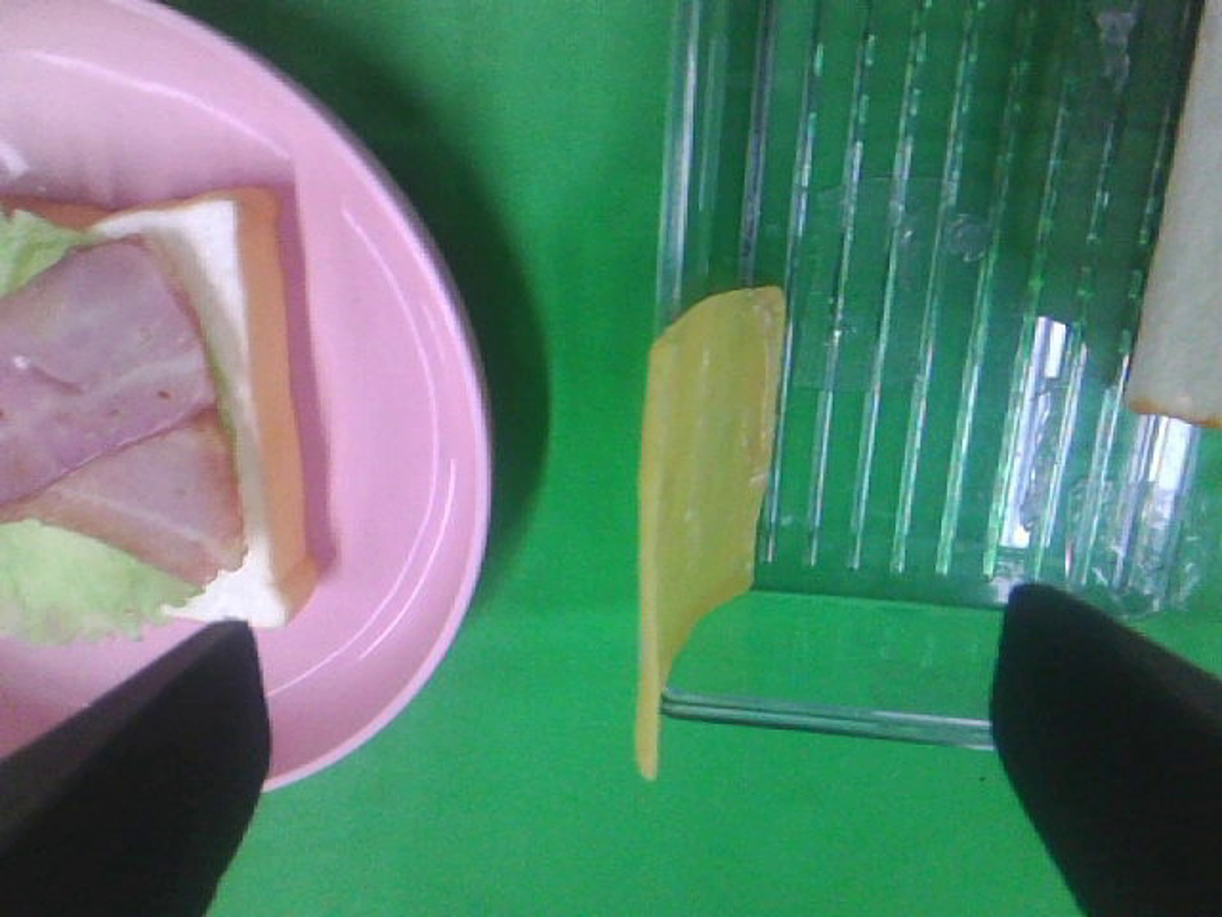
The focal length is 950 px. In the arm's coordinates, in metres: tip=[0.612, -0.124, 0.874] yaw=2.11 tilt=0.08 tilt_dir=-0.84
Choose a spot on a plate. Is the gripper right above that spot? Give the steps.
Plate: at (128, 104)
Going straight down, the gripper lands at: (631, 472)
Error right in the image ≈ -0.125 m
Error up in the image ≈ 0.057 m
Image right, in the arm's axes = (cos(yaw), sin(yaw)) = (cos(2.11), sin(2.11)) = (-0.513, 0.858)
Image up, in the arm's axes = (-sin(yaw), cos(yaw)) = (-0.858, -0.513)
Move = error right × image right + error up × image up = -0.125 × (-0.513, 0.858) + 0.057 × (-0.858, -0.513) = (0.015, -0.136) m
Target = tip + move = (0.612, -0.124) + (0.015, -0.136) = (0.627, -0.260) m
Distance to move = √(0.015² + (-0.136)²) = 0.137 m
Lined up (within 0.02 m)? 0.137 ≥ 0.02, so no
